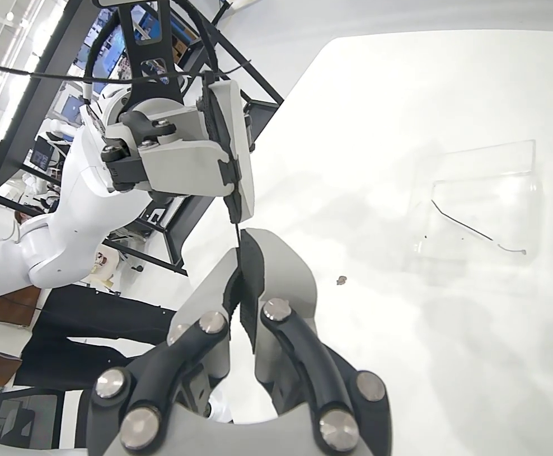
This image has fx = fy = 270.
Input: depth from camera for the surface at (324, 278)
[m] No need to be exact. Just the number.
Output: 0.36
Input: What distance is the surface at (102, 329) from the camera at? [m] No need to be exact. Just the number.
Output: 0.77
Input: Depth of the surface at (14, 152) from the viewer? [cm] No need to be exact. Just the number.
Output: 68
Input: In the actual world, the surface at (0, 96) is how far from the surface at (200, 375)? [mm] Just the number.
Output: 5778
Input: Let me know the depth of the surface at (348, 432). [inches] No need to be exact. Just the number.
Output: 2
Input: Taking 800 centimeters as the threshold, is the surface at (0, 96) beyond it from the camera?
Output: nope
